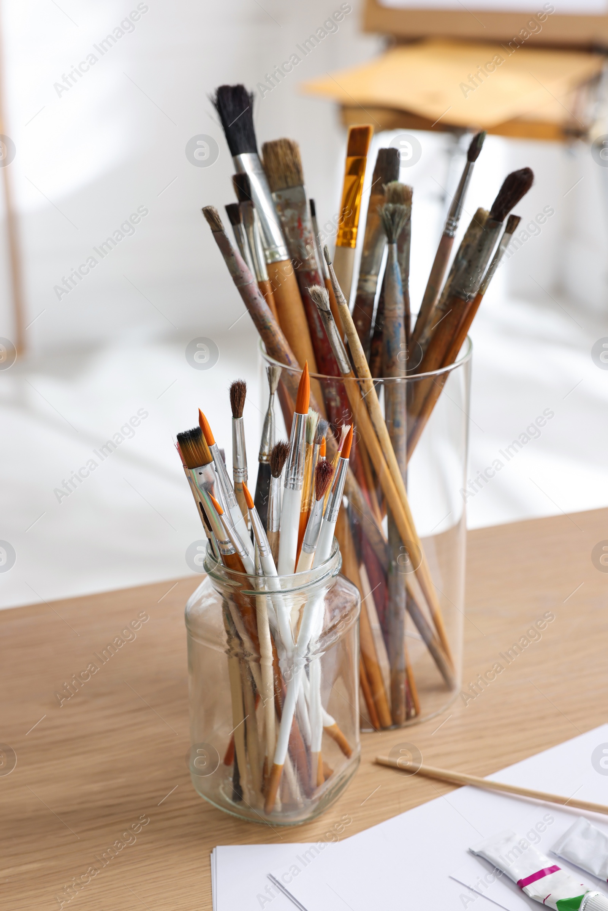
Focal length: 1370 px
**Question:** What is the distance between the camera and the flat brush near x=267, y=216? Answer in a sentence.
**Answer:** The flat brush near x=267, y=216 has a depth from the camera of 663 mm.

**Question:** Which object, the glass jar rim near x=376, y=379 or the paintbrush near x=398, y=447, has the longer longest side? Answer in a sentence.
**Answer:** Looking at the glass jar rim near x=376, y=379 and the paintbrush near x=398, y=447, the one that is larger in reality is the paintbrush.

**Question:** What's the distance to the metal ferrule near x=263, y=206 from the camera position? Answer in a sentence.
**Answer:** Looking through the camera, the metal ferrule near x=263, y=206 is about 663 mm away.

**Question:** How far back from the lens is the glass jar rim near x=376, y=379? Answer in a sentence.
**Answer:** The depth of the glass jar rim near x=376, y=379 is 649 mm.

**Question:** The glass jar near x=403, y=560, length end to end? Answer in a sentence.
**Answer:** Physically, the glass jar near x=403, y=560 is about 176 mm in length.

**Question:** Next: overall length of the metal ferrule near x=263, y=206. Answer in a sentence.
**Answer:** The overall length of the metal ferrule near x=263, y=206 works out to 56 mm.

